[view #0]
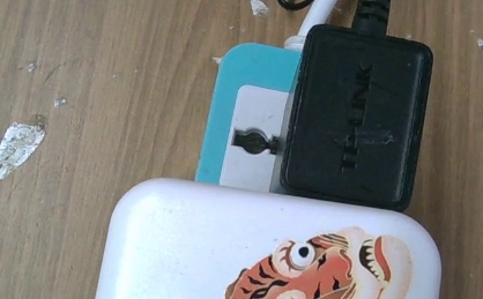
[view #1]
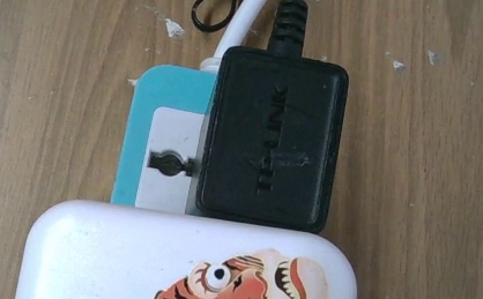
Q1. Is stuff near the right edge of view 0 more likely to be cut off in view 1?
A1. no

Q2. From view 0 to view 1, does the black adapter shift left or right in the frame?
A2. left

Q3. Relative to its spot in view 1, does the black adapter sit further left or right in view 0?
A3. right

